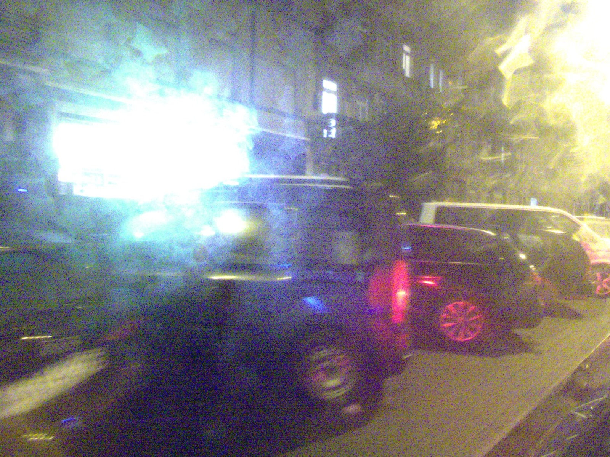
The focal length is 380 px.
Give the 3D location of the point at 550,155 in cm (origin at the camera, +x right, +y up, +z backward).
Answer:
(2411, 699, -3911)

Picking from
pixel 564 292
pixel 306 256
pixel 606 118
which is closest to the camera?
pixel 306 256

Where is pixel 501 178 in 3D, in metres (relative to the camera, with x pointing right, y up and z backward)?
(13.82, 3.40, -27.81)

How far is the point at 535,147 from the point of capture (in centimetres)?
3462

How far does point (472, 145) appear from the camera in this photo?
26.6 metres

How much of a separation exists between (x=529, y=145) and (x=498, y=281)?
3490cm

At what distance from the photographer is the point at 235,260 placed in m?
3.41

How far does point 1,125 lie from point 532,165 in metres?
38.0

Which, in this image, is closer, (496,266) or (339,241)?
(339,241)

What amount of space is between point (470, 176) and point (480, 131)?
3.70 metres

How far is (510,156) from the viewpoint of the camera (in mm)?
31679

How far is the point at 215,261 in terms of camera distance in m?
3.28

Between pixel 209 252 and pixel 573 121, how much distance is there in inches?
2019

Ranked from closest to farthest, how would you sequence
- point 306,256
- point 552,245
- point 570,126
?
point 306,256 < point 552,245 < point 570,126

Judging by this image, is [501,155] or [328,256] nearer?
[328,256]

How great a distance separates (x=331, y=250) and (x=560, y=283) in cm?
539

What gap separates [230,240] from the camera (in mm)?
3346

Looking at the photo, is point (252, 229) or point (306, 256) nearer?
point (306, 256)

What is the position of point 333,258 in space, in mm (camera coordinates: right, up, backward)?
(245, -262, -3416)

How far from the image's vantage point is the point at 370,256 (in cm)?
307

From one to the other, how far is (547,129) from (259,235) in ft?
141

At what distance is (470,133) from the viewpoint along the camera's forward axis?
26.2m

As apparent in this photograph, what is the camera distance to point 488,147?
28581 millimetres
